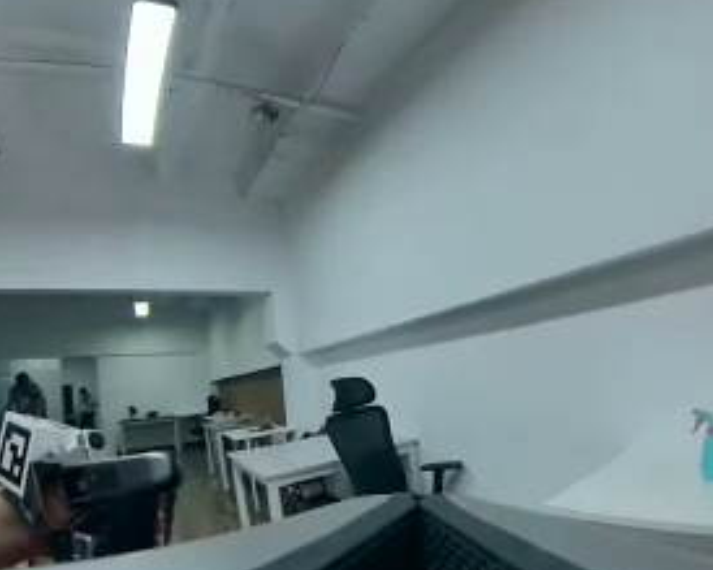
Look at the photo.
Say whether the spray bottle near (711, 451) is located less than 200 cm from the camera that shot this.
Yes.
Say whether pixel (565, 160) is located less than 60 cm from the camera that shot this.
No.
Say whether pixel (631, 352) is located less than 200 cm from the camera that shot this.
Yes.
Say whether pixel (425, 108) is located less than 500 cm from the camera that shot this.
Yes.
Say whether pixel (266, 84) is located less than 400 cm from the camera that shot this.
Yes.
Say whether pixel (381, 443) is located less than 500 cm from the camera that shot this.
Yes.
